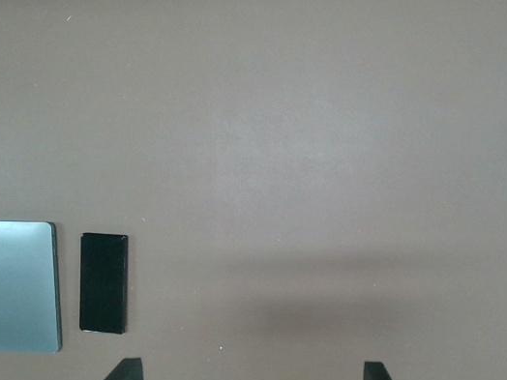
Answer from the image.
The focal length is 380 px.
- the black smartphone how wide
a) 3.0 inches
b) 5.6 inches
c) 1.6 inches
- a
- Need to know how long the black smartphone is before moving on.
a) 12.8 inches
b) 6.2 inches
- b
